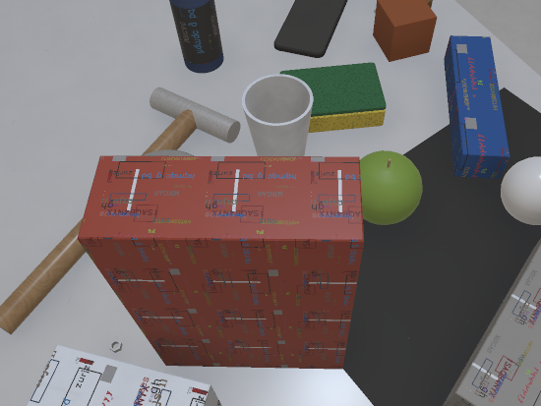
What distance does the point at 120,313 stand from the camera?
1.691ft

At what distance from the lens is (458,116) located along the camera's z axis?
0.58 metres

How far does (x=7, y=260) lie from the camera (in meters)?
0.56

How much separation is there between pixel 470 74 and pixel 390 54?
0.11m

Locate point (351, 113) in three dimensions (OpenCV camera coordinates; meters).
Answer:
(0.090, -0.100, 0.606)

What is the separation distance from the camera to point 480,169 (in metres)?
0.57

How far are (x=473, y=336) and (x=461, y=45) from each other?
347 mm

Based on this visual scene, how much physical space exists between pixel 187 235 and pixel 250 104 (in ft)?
0.91

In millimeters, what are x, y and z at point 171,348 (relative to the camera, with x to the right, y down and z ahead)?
(-80, 119, 444)

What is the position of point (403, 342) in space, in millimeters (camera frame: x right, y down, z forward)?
(119, 125, 482)

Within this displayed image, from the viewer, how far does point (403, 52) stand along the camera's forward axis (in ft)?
2.23

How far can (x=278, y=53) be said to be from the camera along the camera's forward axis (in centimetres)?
70.7

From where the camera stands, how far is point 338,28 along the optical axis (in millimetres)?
729

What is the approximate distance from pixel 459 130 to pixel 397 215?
0.13 meters

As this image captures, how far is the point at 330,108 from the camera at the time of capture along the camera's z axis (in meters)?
0.60

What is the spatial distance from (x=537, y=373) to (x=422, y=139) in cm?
29.6

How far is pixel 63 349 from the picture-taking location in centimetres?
42.4

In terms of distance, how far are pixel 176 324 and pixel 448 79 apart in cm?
44.4
